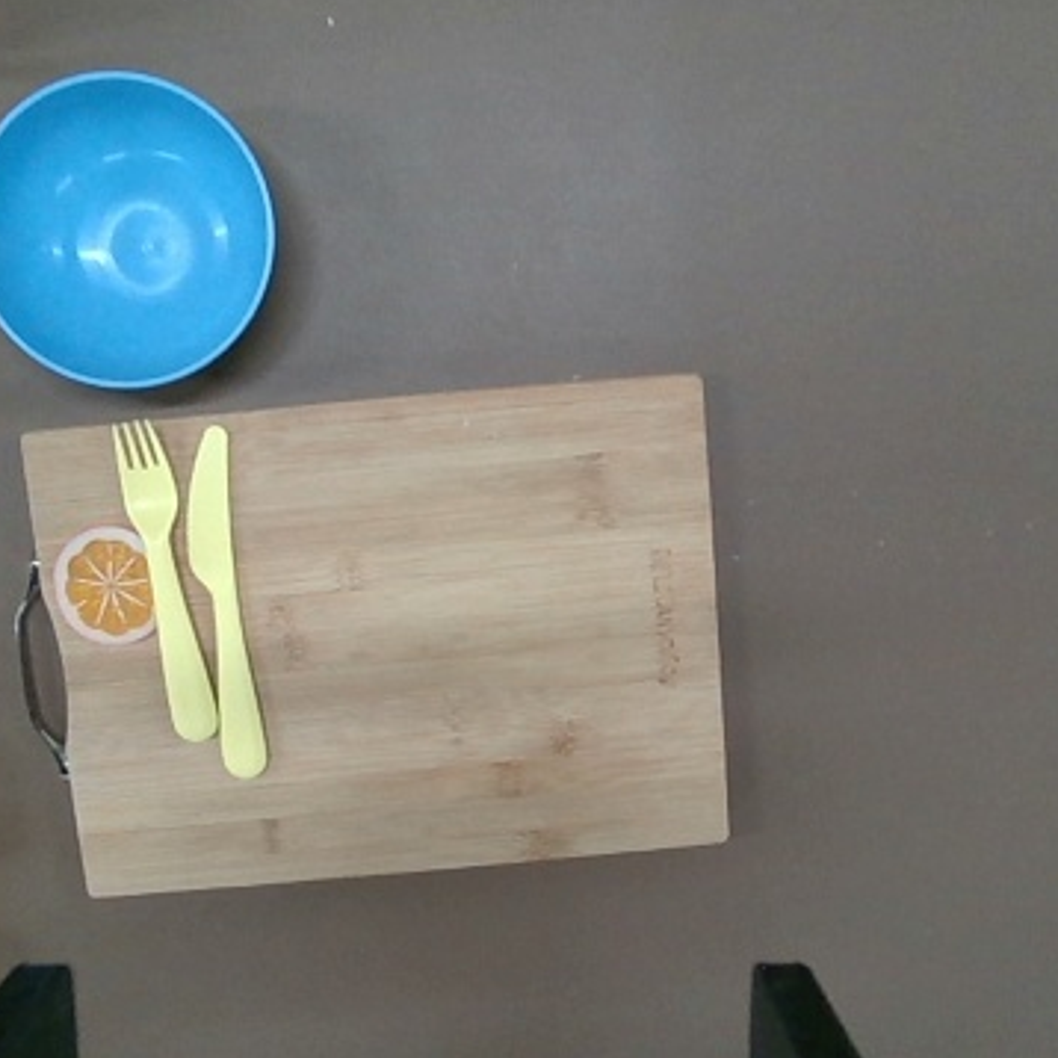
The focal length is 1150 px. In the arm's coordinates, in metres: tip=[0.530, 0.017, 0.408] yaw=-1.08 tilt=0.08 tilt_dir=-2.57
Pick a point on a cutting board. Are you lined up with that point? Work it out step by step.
Cutting board: at (474, 571)
Where the gripper would land: (461, 543)
Offset right in the image ~ 0.005 m
Offset up in the image ~ -0.014 m
Image right, in the arm's axes = (cos(yaw), sin(yaw)) = (cos(-1.08), sin(-1.08)) = (0.471, -0.882)
Image up, in the arm's axes = (-sin(yaw), cos(yaw)) = (0.882, 0.471)
Move = offset right * image right + offset up * image up = 0.005 * (0.471, -0.882) + (-0.014) * (0.882, 0.471) = (-0.010, -0.011) m
Target = tip + move = (0.530, 0.017) + (-0.010, -0.011) = (0.520, 0.006) m
Length of the move = sqrt((-0.010)**2 + (-0.011)**2) = 0.015 m
Lined up (within 0.02 m)? 0.015 < 0.02, so yes
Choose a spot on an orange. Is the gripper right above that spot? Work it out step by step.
Orange: at (101, 571)
Where the gripper would land: (461, 543)
Offset right in the image ~ -0.175 m
Offset up in the image ~ -0.009 m
Image right, in the arm's axes = (cos(yaw), sin(yaw)) = (cos(-1.08), sin(-1.08)) = (0.471, -0.882)
Image up, in the arm's axes = (-sin(yaw), cos(yaw)) = (0.882, 0.471)
Move = offset right * image right + offset up * image up = -0.175 * (0.471, -0.882) + (-0.009) * (0.882, 0.471) = (-0.090, 0.150) m
Target = tip + move = (0.530, 0.017) + (-0.090, 0.150) = (0.440, 0.167) m
Length of the move = sqrt((-0.090)**2 + 0.150**2) = 0.175 m
Lined up (within 0.02 m)? 0.175 >= 0.02, so no
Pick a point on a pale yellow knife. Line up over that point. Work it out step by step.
Pale yellow knife: at (214, 551)
Where the gripper would land: (461, 543)
Offset right in the image ~ -0.120 m
Offset up in the image ~ 0.001 m
Image right, in the arm's axes = (cos(yaw), sin(yaw)) = (cos(-1.08), sin(-1.08)) = (0.471, -0.882)
Image up, in the arm's axes = (-sin(yaw), cos(yaw)) = (0.882, 0.471)
Move = offset right * image right + offset up * image up = -0.120 * (0.471, -0.882) + 0.001 * (0.882, 0.471) = (-0.056, 0.106) m
Target = tip + move = (0.530, 0.017) + (-0.056, 0.106) = (0.474, 0.123) m
Length of the move = sqrt((-0.056)**2 + 0.106**2) = 0.120 m
Lined up before moving (within 0.02 m)? 0.120 >= 0.02, so no
